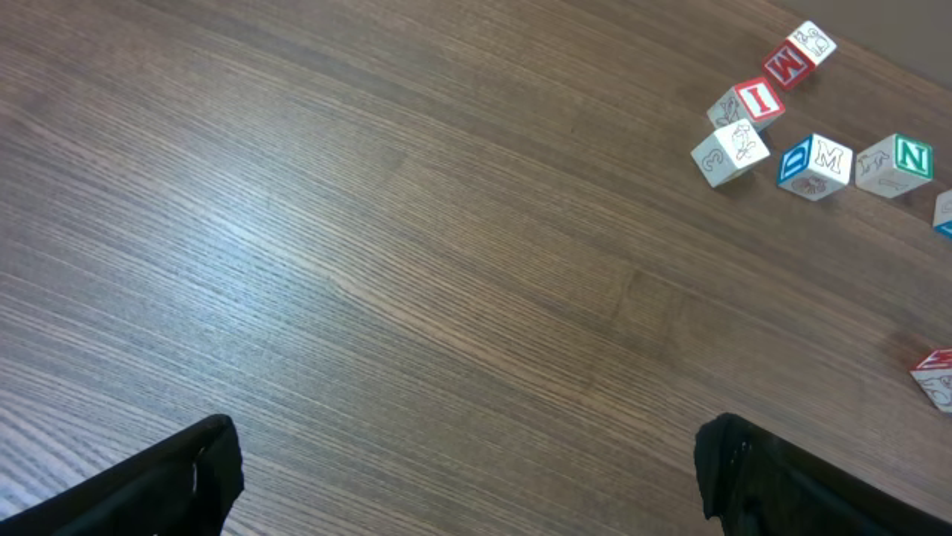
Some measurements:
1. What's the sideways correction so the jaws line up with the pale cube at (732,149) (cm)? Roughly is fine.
Right 17 centimeters
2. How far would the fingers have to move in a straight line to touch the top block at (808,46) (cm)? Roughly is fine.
Approximately 40 centimeters
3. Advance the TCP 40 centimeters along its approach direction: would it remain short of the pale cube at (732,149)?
No
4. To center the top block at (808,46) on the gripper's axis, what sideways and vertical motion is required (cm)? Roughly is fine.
Right 24 centimeters, then up 6 centimeters
